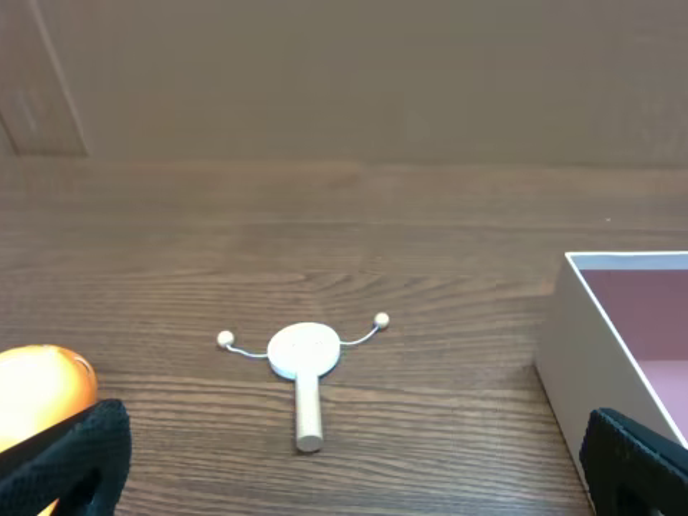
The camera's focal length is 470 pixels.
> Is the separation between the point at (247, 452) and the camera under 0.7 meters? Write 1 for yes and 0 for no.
1
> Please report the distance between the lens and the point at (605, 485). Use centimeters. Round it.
approx. 9 centimeters
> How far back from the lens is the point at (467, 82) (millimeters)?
approx. 541 millimeters
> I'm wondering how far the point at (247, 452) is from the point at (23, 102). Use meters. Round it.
approx. 0.60 meters
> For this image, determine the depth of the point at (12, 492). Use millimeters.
approx. 65 millimeters
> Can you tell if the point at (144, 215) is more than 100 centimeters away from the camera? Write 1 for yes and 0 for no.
0
